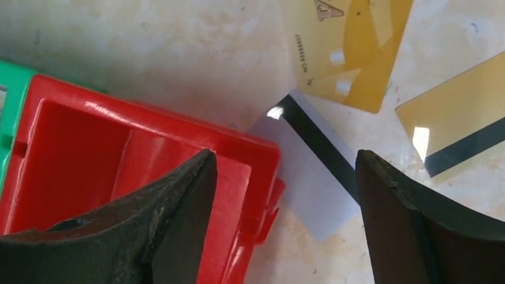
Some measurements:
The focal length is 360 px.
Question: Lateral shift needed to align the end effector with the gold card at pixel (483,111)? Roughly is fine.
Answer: Right by 12 centimetres

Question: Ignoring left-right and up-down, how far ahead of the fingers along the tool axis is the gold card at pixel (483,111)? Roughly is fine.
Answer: 6 centimetres

